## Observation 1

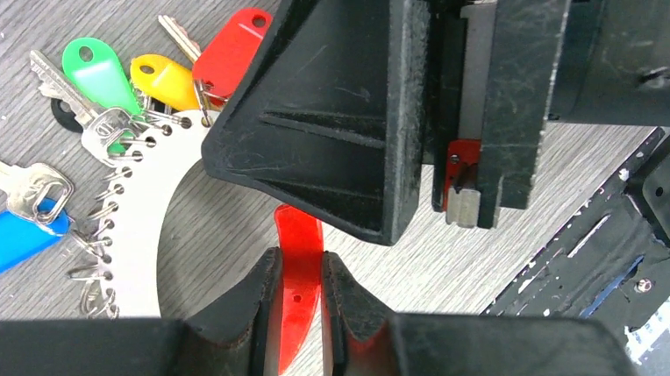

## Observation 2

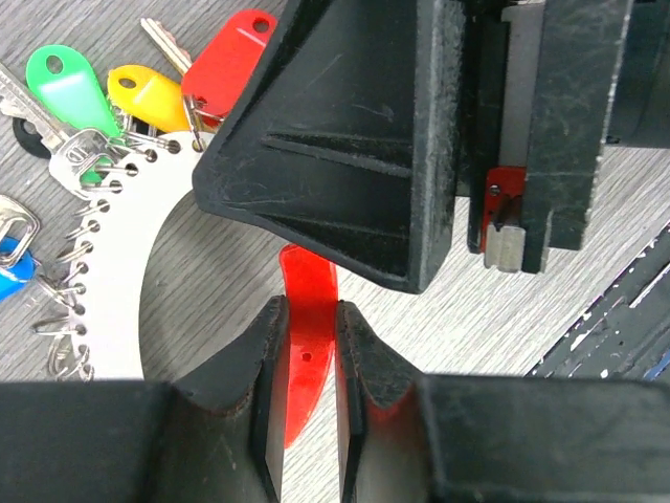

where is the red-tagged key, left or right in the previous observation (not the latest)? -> left
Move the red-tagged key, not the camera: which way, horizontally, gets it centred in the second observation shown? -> right
